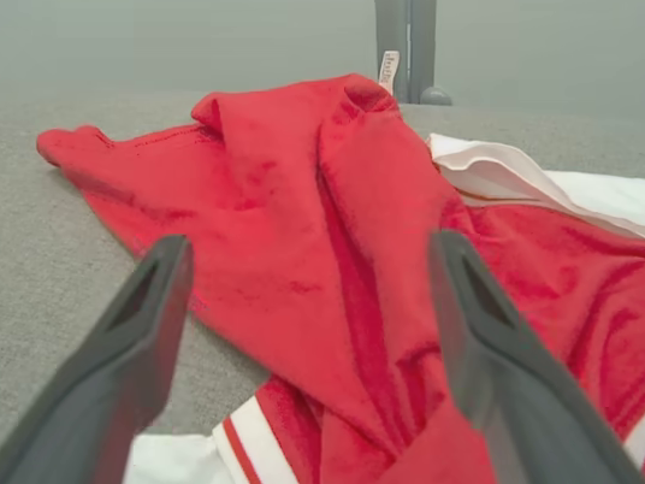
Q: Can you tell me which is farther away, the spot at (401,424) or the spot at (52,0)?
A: The spot at (52,0)
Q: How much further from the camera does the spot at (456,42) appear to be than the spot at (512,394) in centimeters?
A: Around 57 cm
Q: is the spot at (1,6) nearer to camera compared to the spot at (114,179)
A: No
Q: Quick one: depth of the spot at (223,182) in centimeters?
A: Around 32 cm
